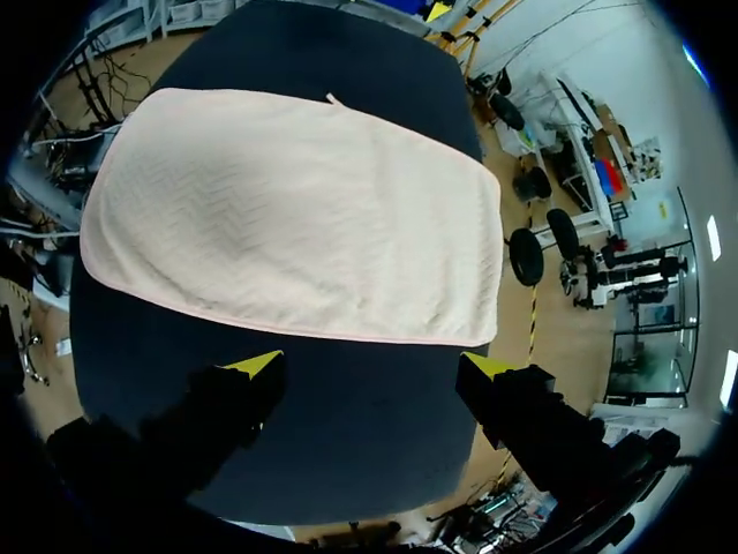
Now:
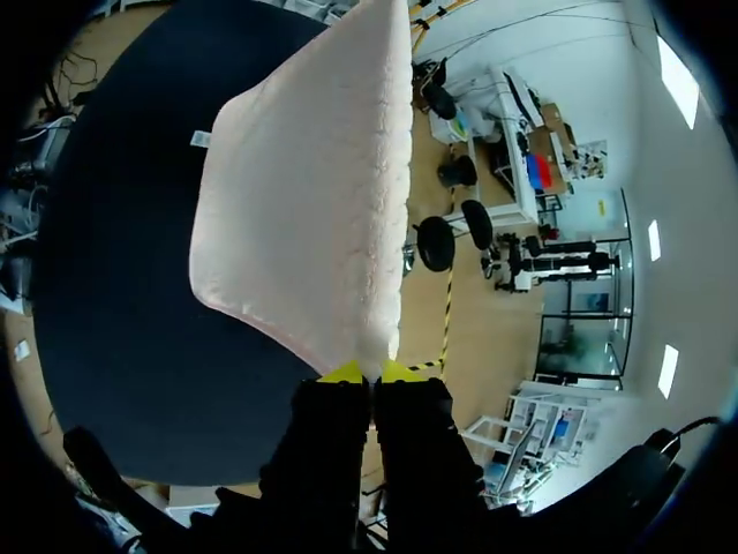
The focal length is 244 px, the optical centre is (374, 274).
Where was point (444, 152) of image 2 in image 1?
[515, 166]
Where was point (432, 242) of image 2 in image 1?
[524, 255]
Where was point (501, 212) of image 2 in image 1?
[580, 222]
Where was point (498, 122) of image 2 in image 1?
[560, 131]
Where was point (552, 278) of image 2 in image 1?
[627, 290]
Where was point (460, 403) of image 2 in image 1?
hidden
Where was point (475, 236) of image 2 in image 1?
[561, 246]
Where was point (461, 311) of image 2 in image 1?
[544, 330]
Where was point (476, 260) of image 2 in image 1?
[556, 276]
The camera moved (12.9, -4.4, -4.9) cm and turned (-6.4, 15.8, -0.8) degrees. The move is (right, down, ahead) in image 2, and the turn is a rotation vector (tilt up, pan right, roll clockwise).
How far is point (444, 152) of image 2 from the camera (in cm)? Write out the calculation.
Same point in image 1: (515, 166)
Lens distortion: too large to triangulate
Depth ≈ 187.7 cm
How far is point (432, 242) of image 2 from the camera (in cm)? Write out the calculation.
Same point in image 1: (524, 255)
Lens distortion: too large to triangulate
Depth ≈ 122.5 cm
